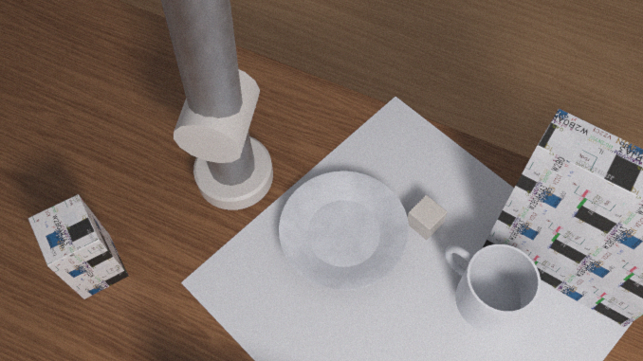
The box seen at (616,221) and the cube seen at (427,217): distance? Approximately 26.7 cm
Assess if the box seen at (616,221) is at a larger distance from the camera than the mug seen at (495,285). No
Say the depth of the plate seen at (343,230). Approximately 91.1 cm
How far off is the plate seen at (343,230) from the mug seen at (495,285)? Approximately 22.2 cm
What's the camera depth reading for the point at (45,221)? Approximately 79.0 cm
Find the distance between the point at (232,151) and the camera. Approximately 79.3 cm
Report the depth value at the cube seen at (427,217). Approximately 88.1 cm
